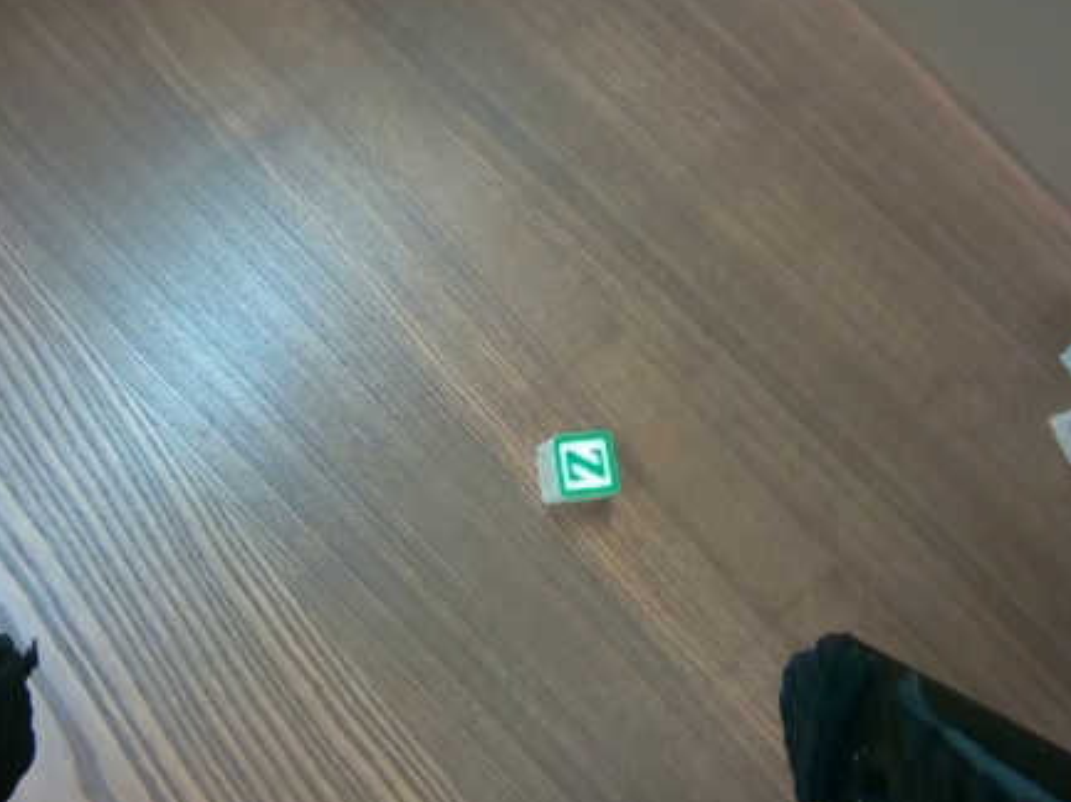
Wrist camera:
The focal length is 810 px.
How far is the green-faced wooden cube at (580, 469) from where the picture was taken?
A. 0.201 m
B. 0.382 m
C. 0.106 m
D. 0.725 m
B.
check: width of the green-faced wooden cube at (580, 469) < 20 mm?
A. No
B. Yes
A.
